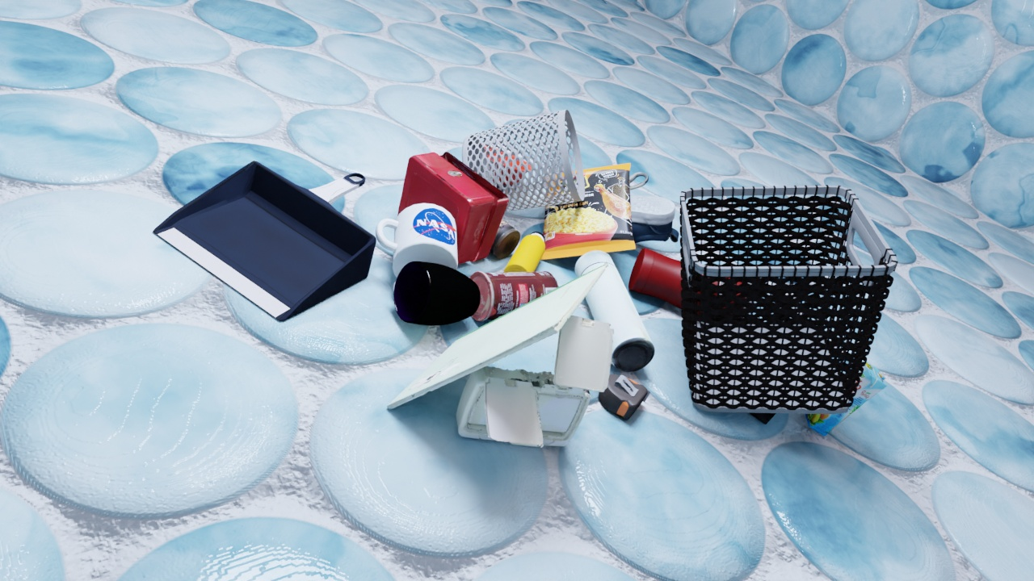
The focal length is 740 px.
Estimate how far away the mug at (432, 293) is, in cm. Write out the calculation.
Edges: (393, 293), (480, 293)
Real span parallel to the image plane ≈ 12.0 cm
Apparent span = 480 − 393 = 87 px
Depth = focal length × real span / apparent span = 740 × 12.0 / 87 = 102.1 cm
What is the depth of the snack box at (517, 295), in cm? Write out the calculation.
Edges: (470, 278), (554, 277)
Real span parallel to the image plane ≈ 12.2 cm
Apparent span = √((554 − 470)² + (278 − 277)²) = 84 px
Depth = focal length × real span / apparent span = 740 × 12.2 / 84 = 107.5 cm
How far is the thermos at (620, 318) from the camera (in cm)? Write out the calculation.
Edges: (588, 252), (640, 369)
Real span parallel to the image plane ≈ 19.9 cm
Apparent span = √((640 − 588)² + (369 − 252)²) = 128 px
Depth = focal length × real span / apparent span = 740 × 19.9 / 128 = 115.0 cm
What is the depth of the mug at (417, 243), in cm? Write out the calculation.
Edges: (375, 236), (457, 236)
Real span parallel to the image plane ≈ 11.8 cm
Apparent span = 457 − 375 = 82 px
Depth = focal length × real span / apparent span = 740 × 11.8 / 82 = 106.5 cm
